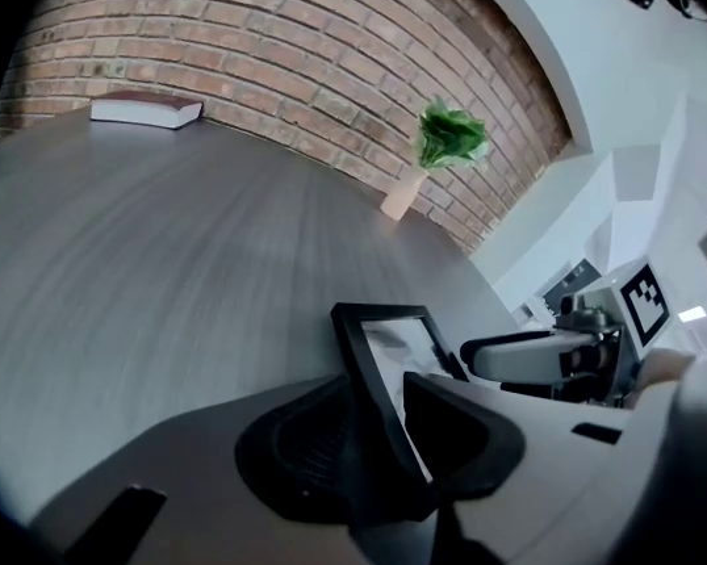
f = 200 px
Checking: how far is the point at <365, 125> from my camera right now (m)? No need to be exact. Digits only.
0.45
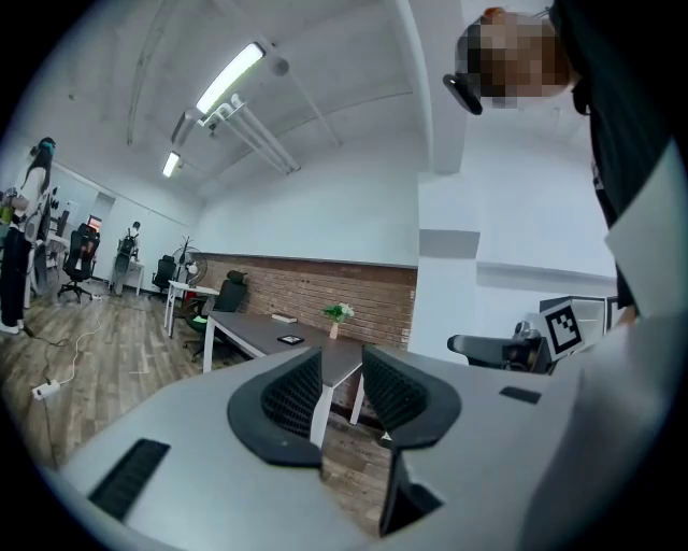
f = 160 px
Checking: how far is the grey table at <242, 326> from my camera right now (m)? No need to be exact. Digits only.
1.02
